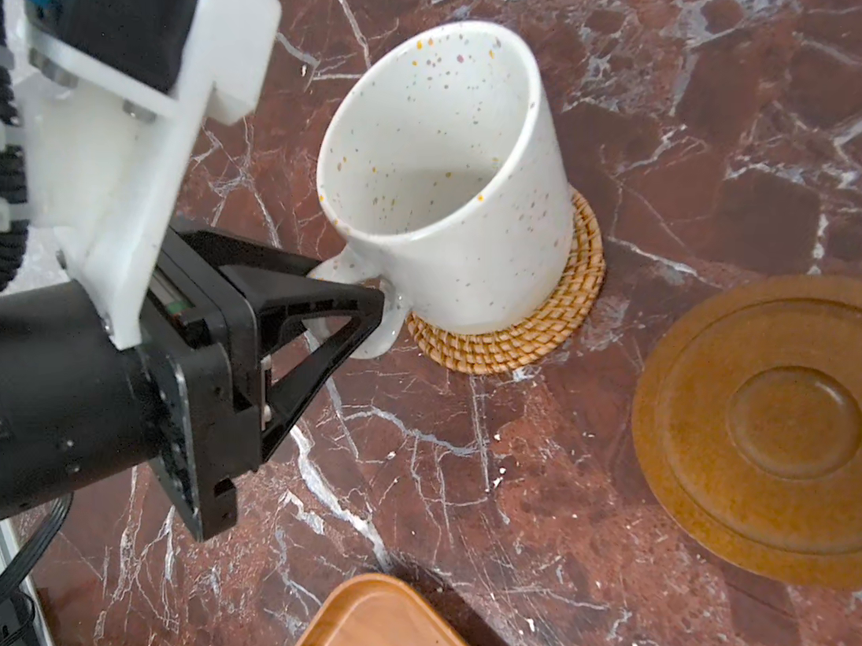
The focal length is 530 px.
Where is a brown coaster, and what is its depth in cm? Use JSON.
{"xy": [821, 430], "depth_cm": 19.7}
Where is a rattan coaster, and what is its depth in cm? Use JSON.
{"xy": [519, 340], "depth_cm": 25.9}
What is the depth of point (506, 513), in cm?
25.2
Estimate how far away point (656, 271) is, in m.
0.244
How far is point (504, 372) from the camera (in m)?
0.268
